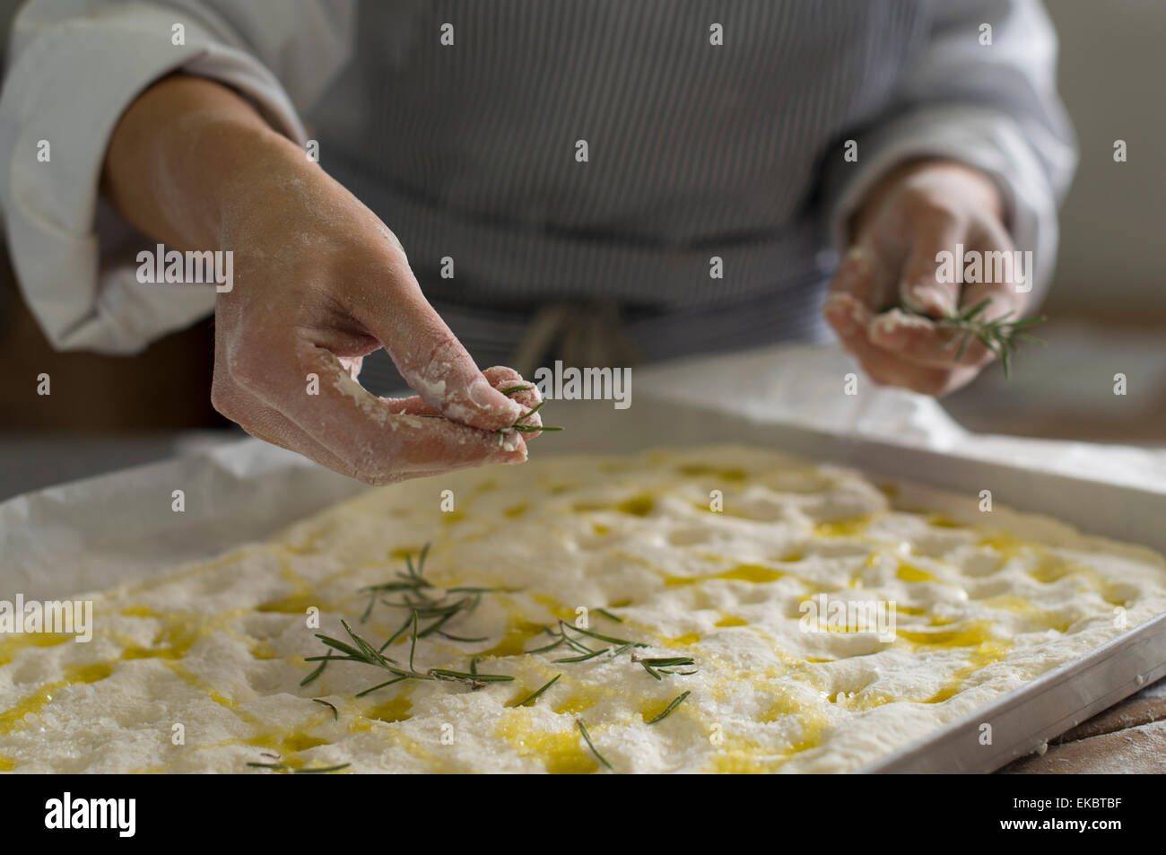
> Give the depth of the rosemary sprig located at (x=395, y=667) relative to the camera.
roughly 46.8 cm
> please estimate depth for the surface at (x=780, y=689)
roughly 43.8 cm
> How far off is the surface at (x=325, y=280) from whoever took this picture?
roughly 42.7 cm
